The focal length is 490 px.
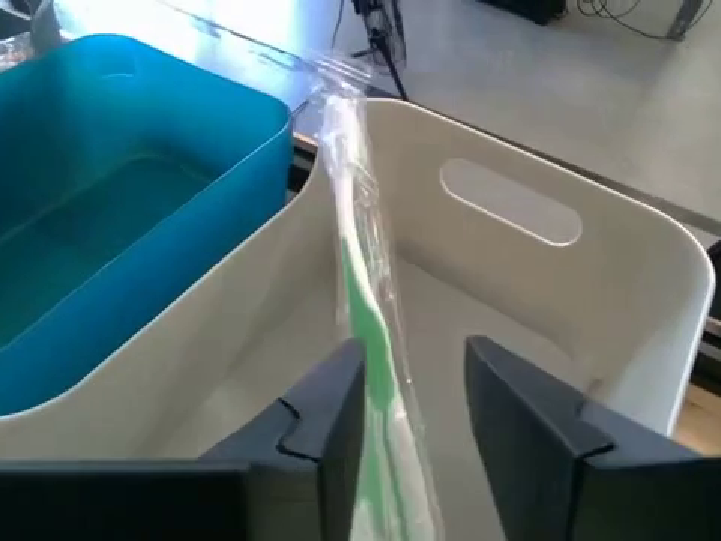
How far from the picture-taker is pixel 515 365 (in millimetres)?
87

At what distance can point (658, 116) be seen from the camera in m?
1.949

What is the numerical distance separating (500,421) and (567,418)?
0.017m

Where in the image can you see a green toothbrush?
(365, 325)

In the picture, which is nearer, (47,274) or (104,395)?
(104,395)

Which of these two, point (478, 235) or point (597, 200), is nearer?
point (597, 200)

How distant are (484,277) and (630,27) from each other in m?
2.897

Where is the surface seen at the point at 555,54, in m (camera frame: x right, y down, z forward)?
(0.901, -0.996, 2.210)

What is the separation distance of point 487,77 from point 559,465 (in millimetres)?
2205

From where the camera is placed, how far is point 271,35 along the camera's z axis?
6.806 ft

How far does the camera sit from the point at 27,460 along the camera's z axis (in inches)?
5.12

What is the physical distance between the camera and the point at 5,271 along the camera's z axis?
22.8cm

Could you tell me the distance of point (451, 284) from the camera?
0.226 m

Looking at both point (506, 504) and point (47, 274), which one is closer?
point (506, 504)

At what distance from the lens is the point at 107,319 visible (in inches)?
6.02

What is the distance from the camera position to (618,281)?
16.8 centimetres

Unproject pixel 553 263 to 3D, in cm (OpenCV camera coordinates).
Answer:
(7.4, -0.3, 18.5)

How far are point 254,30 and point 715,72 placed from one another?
2.133 meters
